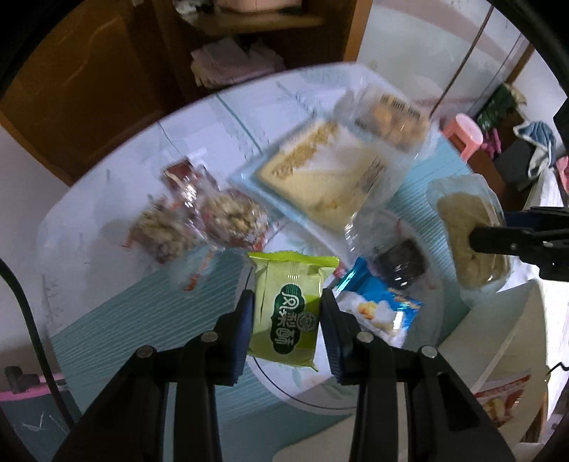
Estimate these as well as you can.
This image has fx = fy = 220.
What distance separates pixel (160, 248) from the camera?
14.8 centimetres

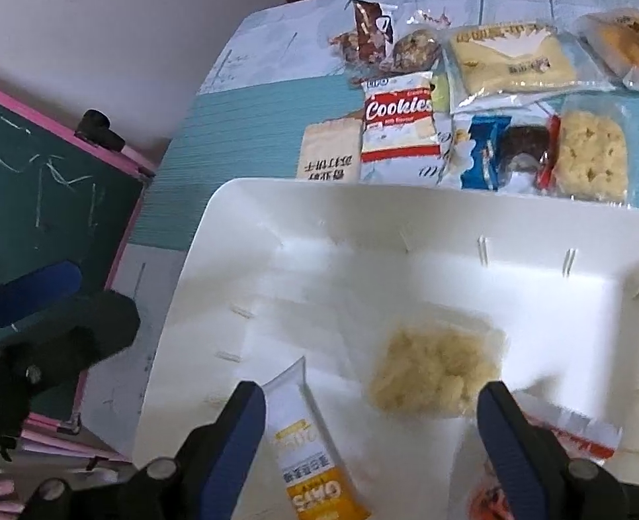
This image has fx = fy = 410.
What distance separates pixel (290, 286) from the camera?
33.3 centimetres

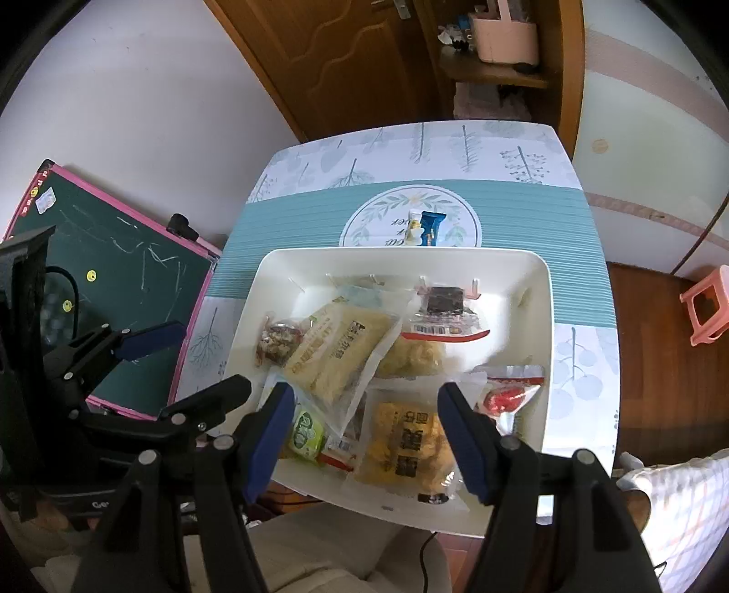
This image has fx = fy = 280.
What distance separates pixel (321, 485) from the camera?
22.4 centimetres

